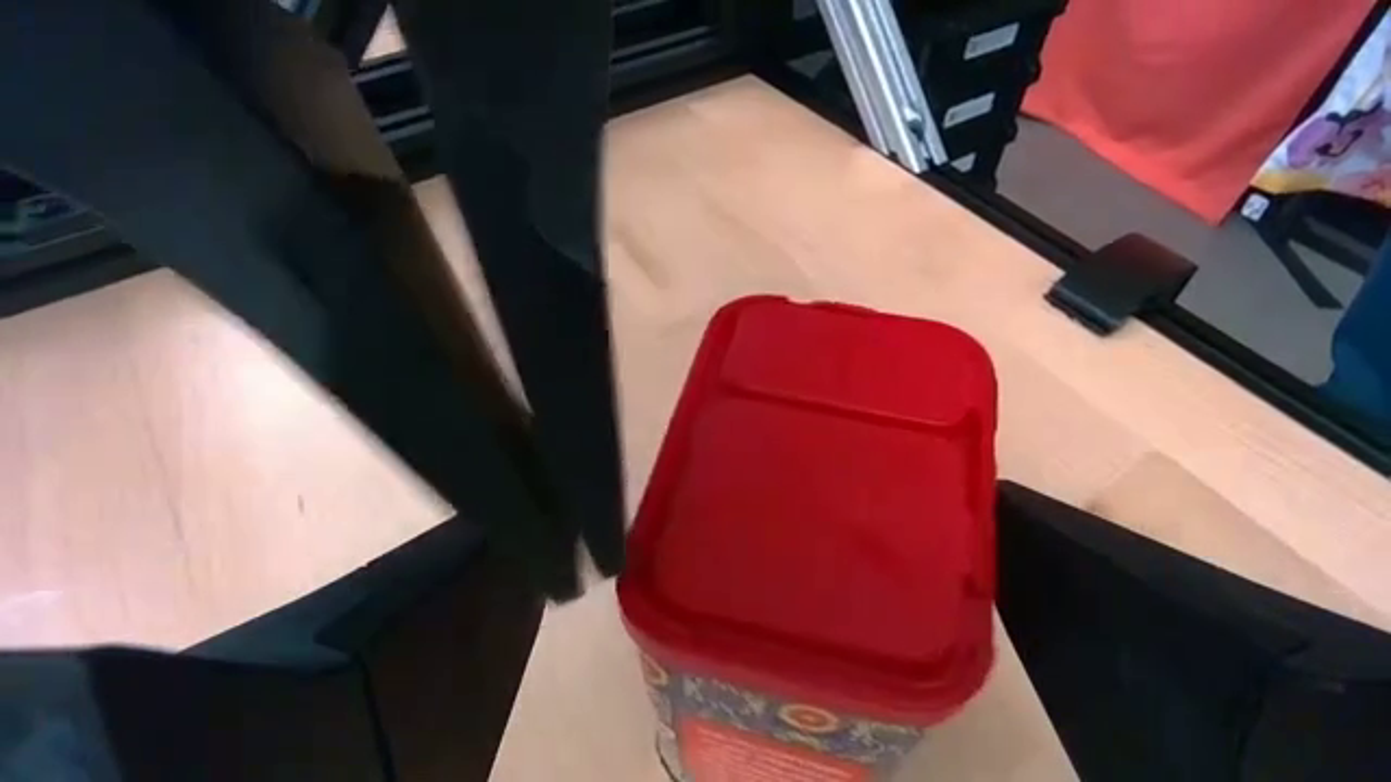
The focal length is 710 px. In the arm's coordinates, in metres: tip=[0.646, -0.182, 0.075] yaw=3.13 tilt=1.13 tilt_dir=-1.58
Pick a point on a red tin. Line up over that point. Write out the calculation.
Red tin: pixel (816, 522)
Going straight down, the gripper lands at: (766, 520)
Error right in the picture ~ 0.005 m
Error up in the picture ~ -0.011 m
Picture right, in the arm's axes = (cos(yaw), sin(yaw)) = (cos(3.13), sin(3.13)) = (-1.000, 0.012)
Picture up, in the arm's axes = (-sin(yaw), cos(yaw)) = (-0.012, -1.000)
Move = error right * picture right + error up * picture up = 0.005 * (-1.000, 0.012) + (-0.011) * (-0.012, -1.000) = (-0.005, 0.011) m
New position = tip + move = (0.646, -0.182) + (-0.005, 0.011) = (0.641, -0.171) m
Length of the move = sqrt((-0.005)**2 + 0.011**2) = 0.012 m
Already lined up (within 0.02 m)? 0.012 < 0.02, so yes
